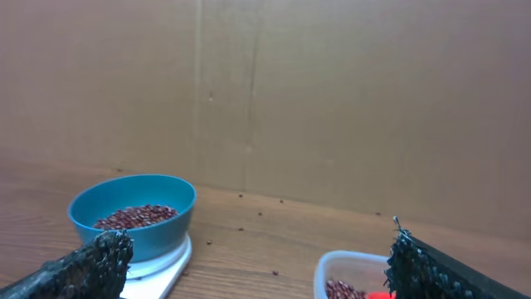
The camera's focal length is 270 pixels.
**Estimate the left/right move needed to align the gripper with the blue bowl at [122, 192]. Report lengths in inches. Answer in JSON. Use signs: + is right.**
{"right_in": -9.3}

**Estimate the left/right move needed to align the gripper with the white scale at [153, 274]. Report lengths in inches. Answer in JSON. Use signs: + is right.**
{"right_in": -5.8}

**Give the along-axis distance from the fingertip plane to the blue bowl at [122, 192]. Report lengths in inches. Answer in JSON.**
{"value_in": 11.9}

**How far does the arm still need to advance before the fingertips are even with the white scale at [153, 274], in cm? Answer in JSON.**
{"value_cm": 18.0}

